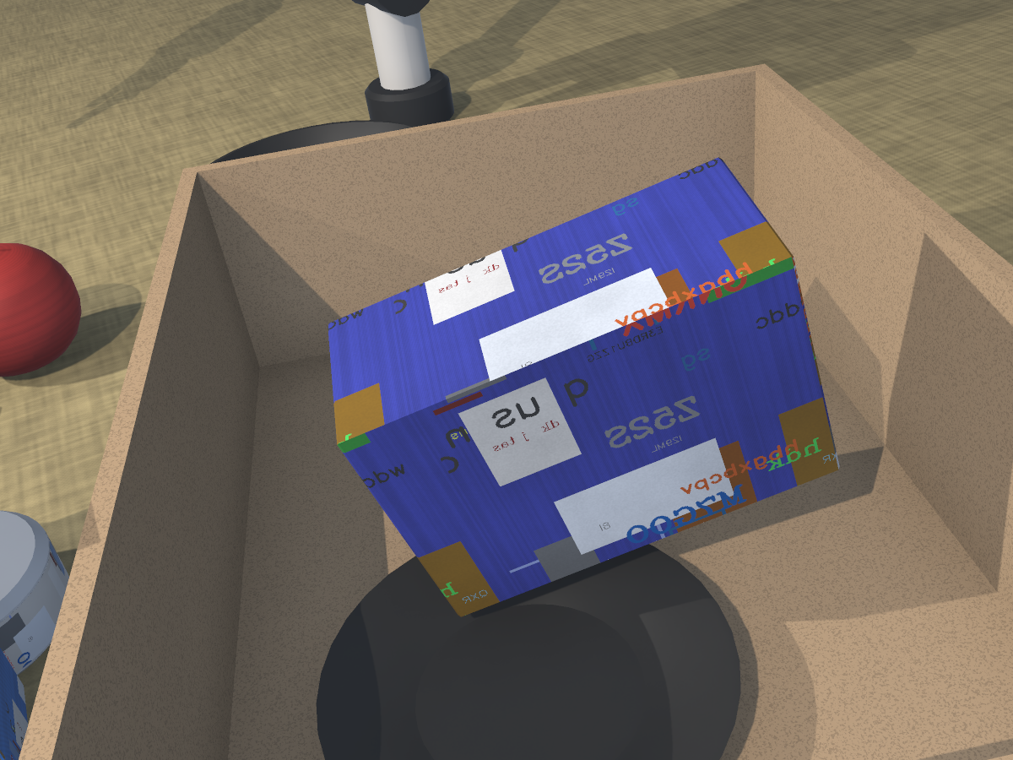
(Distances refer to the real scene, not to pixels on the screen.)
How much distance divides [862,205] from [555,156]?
0.542ft

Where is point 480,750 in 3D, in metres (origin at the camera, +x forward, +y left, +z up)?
(0.343, 0.009, -0.125)

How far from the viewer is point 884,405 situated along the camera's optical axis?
0.44 m

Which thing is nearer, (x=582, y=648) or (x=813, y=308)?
(x=582, y=648)

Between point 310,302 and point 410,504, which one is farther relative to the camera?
point 310,302

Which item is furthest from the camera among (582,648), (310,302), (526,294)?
(310,302)

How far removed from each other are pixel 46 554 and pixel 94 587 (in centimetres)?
17.0

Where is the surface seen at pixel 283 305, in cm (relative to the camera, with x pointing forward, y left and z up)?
(54.9, 12.0, 4.0)

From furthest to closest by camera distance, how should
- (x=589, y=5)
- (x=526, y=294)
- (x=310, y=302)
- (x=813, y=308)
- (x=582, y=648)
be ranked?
(x=589, y=5) > (x=310, y=302) > (x=813, y=308) > (x=582, y=648) > (x=526, y=294)

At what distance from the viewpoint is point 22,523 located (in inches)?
16.89

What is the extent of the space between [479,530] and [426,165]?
0.23 metres

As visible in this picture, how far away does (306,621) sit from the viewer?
407 mm

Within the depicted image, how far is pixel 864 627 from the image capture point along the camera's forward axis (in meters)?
0.37

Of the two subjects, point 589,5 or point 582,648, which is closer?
point 582,648

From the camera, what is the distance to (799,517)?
0.42 meters

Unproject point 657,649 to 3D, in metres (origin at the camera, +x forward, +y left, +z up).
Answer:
(0.363, -0.054, -0.096)

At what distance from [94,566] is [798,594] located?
250 millimetres

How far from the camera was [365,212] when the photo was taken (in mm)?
526

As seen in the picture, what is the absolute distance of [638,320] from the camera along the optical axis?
0.31 metres

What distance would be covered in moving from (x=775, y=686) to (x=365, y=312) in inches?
7.64

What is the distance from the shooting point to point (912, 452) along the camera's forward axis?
42.3 centimetres

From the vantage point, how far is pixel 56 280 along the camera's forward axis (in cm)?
57.7

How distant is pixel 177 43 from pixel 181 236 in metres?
0.83
